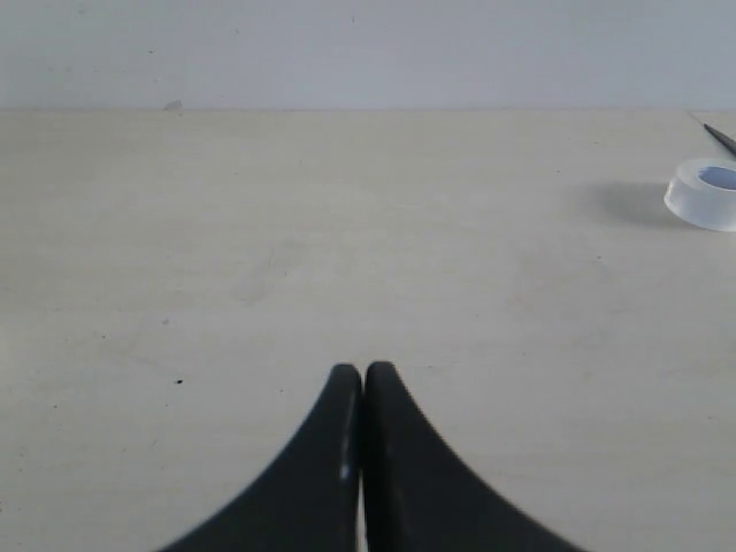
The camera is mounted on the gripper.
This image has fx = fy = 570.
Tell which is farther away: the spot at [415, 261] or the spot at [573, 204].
spot at [573, 204]
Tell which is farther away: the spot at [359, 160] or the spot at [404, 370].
spot at [359, 160]
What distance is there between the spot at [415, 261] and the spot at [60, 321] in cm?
25.3
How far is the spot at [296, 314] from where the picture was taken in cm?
39.1
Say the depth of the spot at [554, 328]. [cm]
37.9
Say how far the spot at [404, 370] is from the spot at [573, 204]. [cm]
25.4
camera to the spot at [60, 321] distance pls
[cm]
38.6
